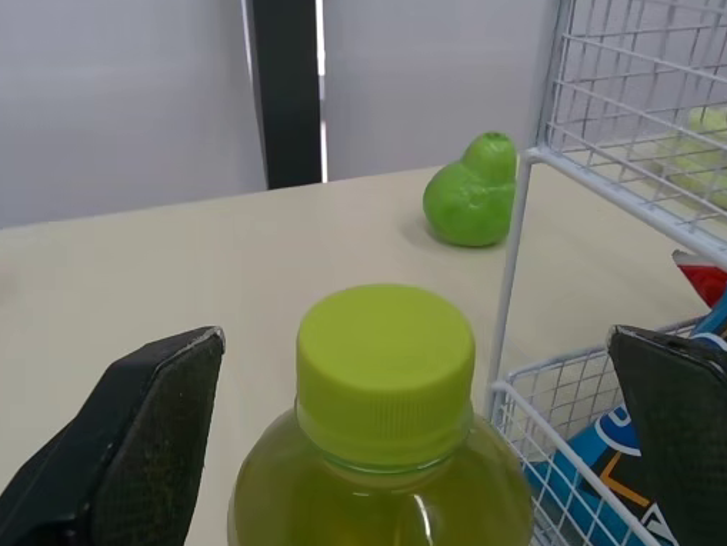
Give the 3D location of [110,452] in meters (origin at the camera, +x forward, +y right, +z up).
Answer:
(0.061, -0.028, -0.020)

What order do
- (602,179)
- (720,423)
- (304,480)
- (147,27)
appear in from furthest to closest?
(147,27) → (602,179) → (304,480) → (720,423)

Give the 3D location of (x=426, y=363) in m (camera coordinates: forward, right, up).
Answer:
(0.080, 0.009, -0.013)

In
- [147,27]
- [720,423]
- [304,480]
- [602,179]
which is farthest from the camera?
[147,27]

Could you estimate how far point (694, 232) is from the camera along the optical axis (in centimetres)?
13.9

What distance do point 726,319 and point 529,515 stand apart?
13.5 centimetres

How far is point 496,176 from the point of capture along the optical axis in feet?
1.376

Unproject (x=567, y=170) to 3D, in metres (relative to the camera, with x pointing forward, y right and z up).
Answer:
(0.176, 0.064, 0.032)

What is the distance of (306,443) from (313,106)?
596mm

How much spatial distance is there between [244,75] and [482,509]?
61.0 centimetres

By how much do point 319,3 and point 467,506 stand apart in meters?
0.605

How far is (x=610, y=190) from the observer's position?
16.0 centimetres

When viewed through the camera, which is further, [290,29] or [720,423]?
[290,29]

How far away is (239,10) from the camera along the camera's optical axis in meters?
0.597

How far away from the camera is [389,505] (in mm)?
90

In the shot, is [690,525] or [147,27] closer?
[690,525]

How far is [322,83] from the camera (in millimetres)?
647

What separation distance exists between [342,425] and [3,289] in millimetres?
402

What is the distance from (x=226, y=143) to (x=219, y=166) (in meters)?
0.029

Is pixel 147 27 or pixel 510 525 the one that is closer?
pixel 510 525

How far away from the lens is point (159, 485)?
70 mm

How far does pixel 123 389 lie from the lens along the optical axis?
71 mm

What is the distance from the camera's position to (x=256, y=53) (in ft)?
1.989
